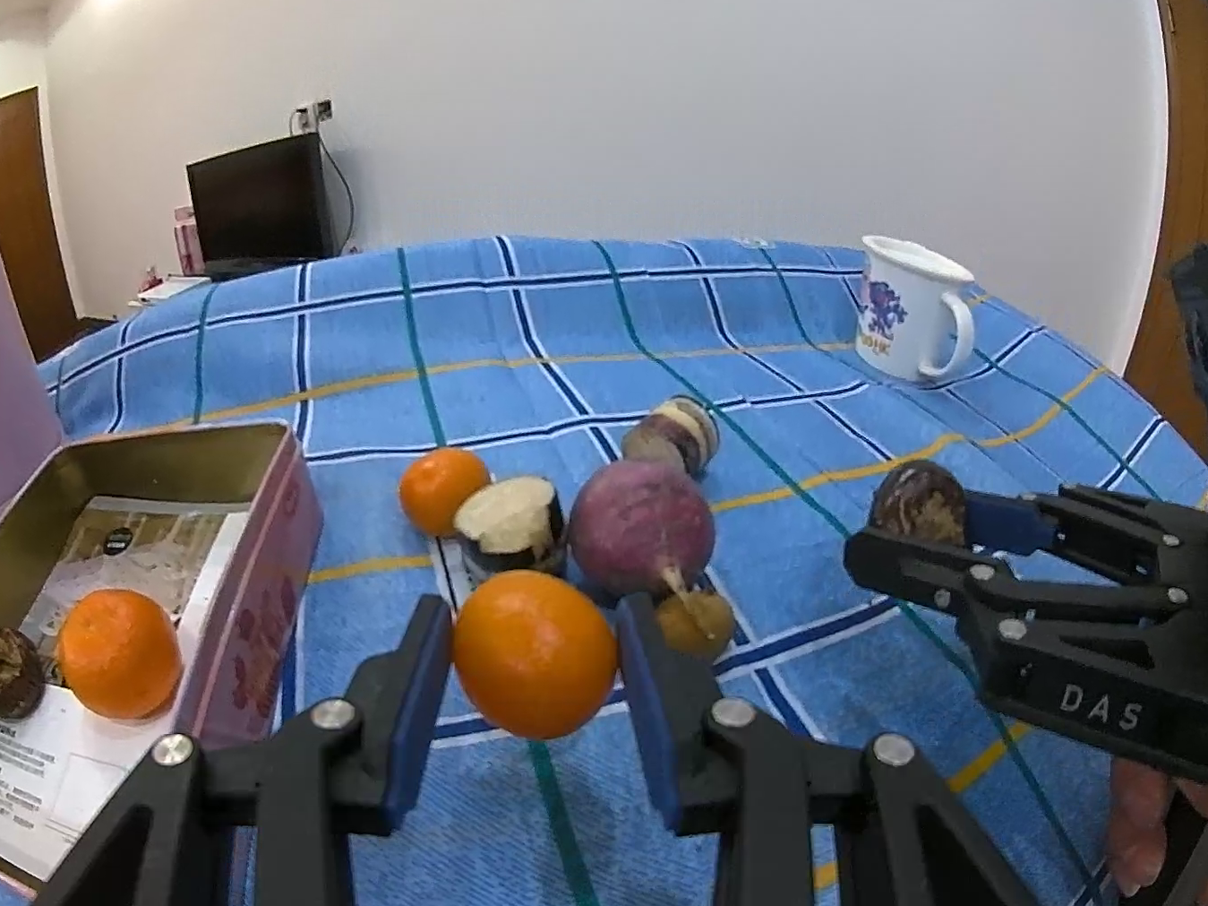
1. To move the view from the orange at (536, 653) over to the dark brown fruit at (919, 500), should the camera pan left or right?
right
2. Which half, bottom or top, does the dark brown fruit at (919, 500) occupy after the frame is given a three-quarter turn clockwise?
top
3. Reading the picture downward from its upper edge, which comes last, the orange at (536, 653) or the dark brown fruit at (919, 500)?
the orange
